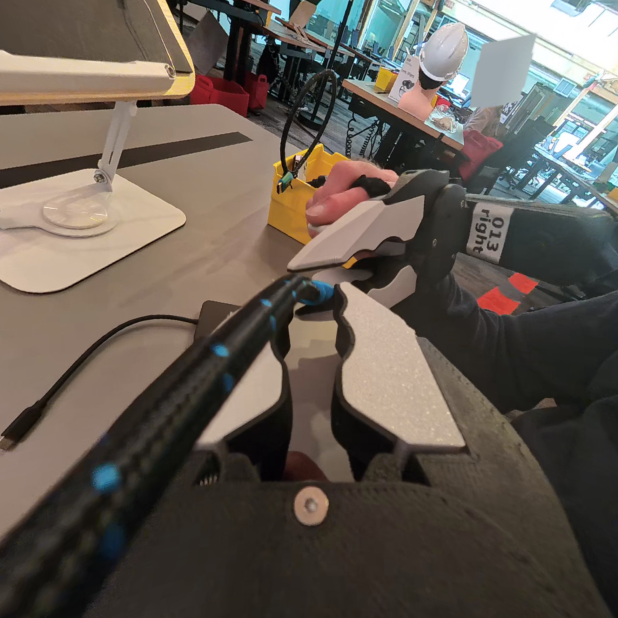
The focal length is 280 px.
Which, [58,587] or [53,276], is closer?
[58,587]

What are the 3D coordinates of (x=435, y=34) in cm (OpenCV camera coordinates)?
(59.7, -129.0, 132.0)

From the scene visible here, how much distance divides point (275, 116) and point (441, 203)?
3.894m

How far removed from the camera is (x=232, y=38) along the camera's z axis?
101.60 inches

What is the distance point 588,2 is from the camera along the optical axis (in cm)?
428.4

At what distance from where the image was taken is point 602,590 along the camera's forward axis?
0.601 ft

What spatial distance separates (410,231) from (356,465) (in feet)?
0.733

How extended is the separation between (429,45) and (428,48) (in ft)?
0.042

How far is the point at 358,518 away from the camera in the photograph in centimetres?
4.7

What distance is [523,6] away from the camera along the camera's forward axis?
4.736m

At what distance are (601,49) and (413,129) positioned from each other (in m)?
6.262

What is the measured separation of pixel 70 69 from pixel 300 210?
0.291 m

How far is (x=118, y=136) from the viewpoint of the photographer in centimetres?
35.2

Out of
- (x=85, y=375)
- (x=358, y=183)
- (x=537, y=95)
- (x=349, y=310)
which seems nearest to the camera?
(x=349, y=310)

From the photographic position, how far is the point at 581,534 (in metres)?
0.205

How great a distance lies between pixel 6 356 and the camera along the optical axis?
0.240 meters

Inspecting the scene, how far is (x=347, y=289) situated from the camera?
0.119 m

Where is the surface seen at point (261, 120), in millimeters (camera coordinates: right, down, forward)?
(-508, -2061, 3099)

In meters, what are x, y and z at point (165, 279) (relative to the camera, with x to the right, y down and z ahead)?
(-0.175, -0.036, 0.347)

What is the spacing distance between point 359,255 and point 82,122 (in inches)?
24.16

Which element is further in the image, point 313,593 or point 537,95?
point 537,95

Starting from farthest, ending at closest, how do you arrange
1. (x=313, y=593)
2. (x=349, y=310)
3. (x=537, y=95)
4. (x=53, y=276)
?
1. (x=537, y=95)
2. (x=53, y=276)
3. (x=349, y=310)
4. (x=313, y=593)

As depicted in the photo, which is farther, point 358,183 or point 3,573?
point 358,183
